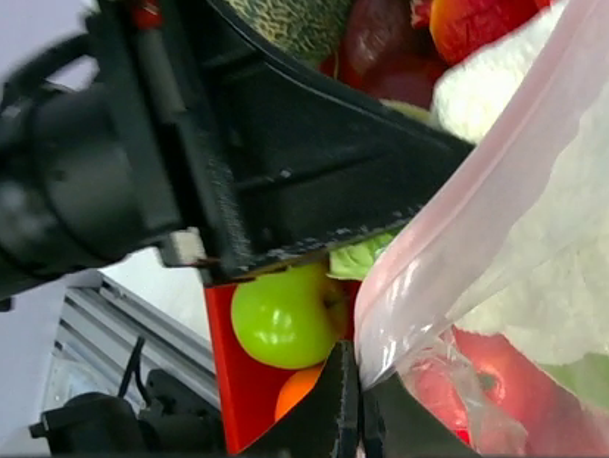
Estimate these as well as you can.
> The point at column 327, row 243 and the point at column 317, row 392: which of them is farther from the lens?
The point at column 327, row 243.
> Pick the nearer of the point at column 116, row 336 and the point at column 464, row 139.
The point at column 464, row 139.
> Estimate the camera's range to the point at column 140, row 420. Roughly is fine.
47 cm.
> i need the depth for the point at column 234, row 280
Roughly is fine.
19 cm.
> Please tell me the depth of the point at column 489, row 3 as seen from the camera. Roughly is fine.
31 cm.
